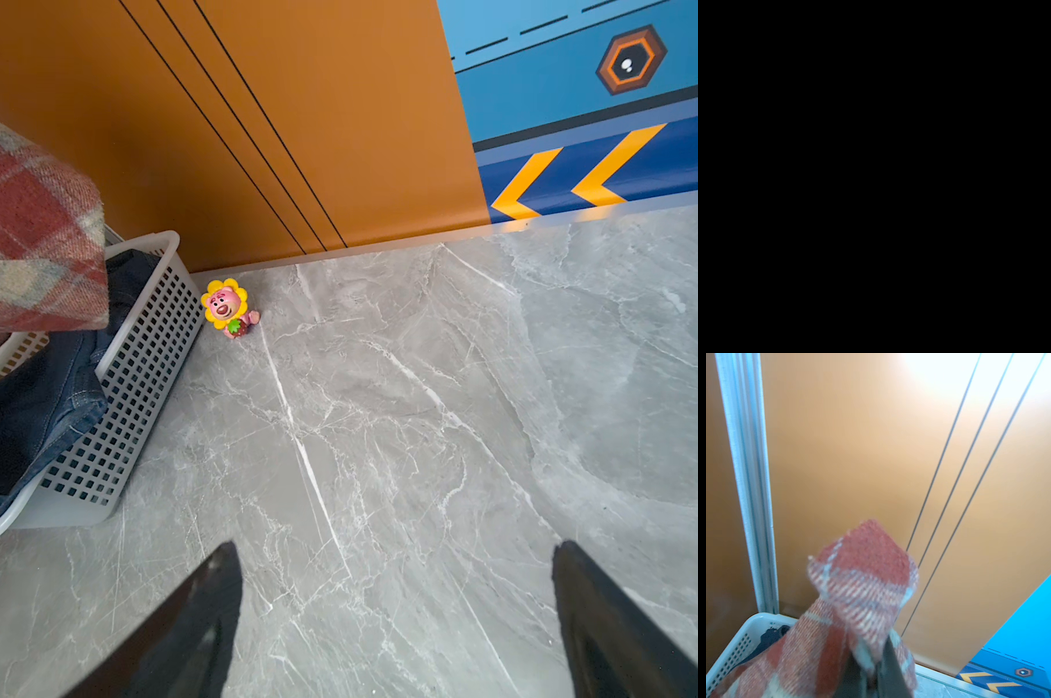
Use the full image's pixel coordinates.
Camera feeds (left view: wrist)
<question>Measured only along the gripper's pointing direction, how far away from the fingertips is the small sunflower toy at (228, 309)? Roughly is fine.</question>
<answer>15 inches</answer>
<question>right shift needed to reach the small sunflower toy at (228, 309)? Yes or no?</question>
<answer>No</answer>
